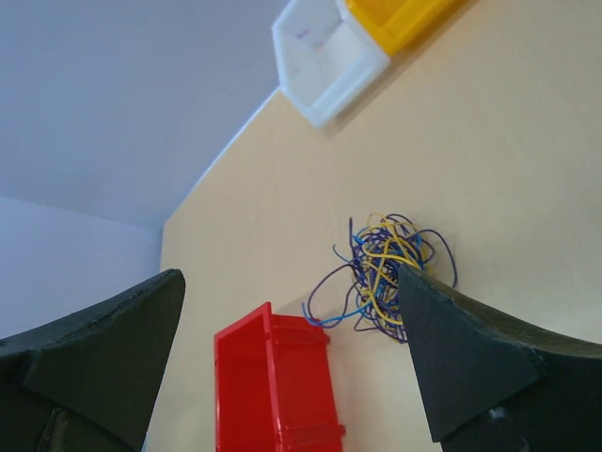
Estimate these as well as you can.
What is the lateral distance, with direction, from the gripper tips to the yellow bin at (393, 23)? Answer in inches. 3.9 inches right
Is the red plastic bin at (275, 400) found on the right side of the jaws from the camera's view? No
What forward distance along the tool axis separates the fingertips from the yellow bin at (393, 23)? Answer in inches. About 12.6 inches
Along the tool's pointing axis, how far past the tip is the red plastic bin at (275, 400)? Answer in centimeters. About 1.3 centimeters
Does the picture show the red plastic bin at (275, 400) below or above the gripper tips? Below
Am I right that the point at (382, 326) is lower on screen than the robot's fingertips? Yes
